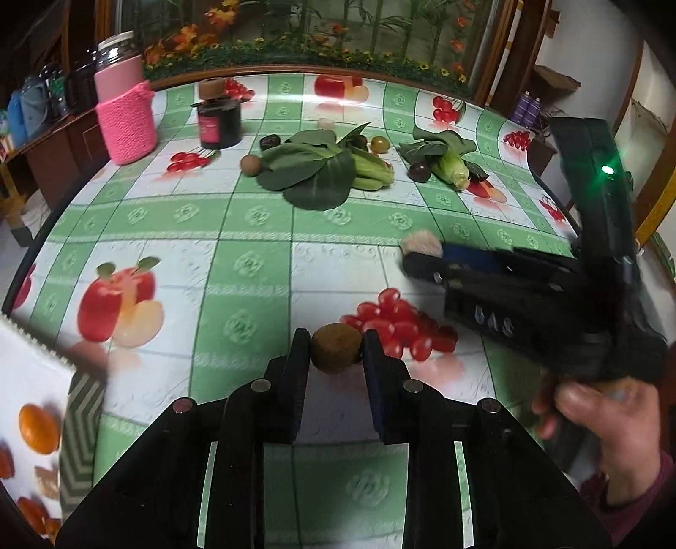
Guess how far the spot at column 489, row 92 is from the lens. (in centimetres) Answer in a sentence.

In this image, the depth of the spot at column 489, row 92 is roughly 90.2 centimetres.

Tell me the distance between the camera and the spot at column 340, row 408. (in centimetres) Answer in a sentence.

The camera sees the spot at column 340, row 408 at a depth of 13.0 centimetres.

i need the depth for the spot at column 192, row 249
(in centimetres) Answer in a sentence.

The distance from the camera to the spot at column 192, row 249 is 17.9 centimetres.

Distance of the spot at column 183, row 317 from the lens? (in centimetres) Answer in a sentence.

The distance between the lens and the spot at column 183, row 317 is 14.6 centimetres.

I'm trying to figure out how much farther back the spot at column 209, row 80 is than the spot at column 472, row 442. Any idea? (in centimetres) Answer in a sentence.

Along the depth axis, the spot at column 209, row 80 lies beyond the spot at column 472, row 442 by 15.9 centimetres.

